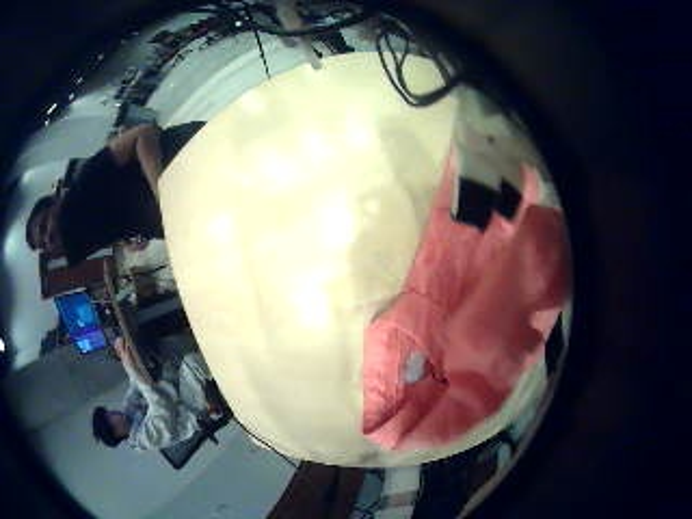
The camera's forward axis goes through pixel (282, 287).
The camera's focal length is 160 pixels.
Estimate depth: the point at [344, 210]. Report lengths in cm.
14.3 cm
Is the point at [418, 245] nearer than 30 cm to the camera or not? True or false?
True
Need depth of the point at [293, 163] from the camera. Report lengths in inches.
5.9 in
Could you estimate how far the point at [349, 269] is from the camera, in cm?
15.5 cm
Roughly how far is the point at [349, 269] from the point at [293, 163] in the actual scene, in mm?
131 mm
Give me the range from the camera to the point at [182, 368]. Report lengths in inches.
34.0 in
